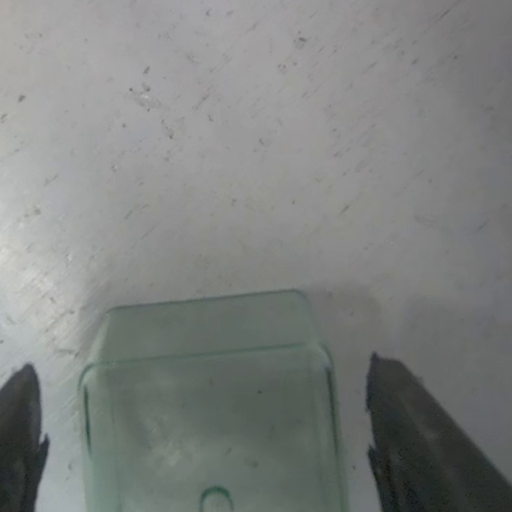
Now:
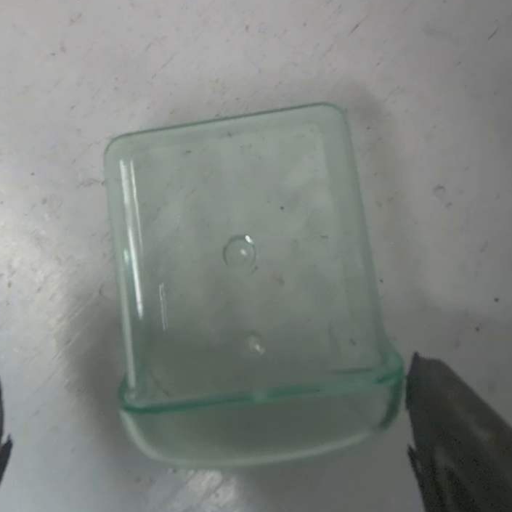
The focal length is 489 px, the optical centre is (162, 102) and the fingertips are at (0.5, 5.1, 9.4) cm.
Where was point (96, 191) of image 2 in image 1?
[69, 363]
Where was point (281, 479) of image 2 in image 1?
out of view
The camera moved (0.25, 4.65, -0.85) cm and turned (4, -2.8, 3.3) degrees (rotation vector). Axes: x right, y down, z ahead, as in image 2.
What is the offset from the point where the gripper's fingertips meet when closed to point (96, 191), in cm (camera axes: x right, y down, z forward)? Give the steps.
In image 1: (69, 363)
Lens distortion: small
Without the rotation = (69, 363) rotated by (-4, 2.8, -3.3) degrees = (107, 411)
Shift in y = 411 - 191 = 220 px
Pixels from centre = 411 - 102 = 309 px
Depth = (focal length * move down - pixels from centre * move ahead) / shift = (489 * 4.65 - 309 * (-0.85)) / 220 = (2273.85 - (-262.65)) / 220 = 2536.5 / 220 = 11.5 cm
Right of the camera ≈ -1.6 cm
Down from the camera ≈ 1.9 cm
From the fingertips = (right, down, depth) - fingertips = (-1.6, 1.9, 11.5) - (0.5, 5.1, 9.4) = (-2.1, -3.2, 2.1) cm
Between the fingers? no
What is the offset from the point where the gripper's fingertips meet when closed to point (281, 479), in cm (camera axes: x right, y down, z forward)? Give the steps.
In image 1: out of view, so can't triangulate
Depth ≈ 11.4 cm
Right of the camera ≈ 2.7 cm
Down from the camera ≈ 8.2 cm
From the fingertips = (right, down, depth) - fingertips = (2.7, 8.2, 11.4) - (0.5, 5.1, 9.4) = (2.2, 3.1, 2.0) cm
Between the fingers? no
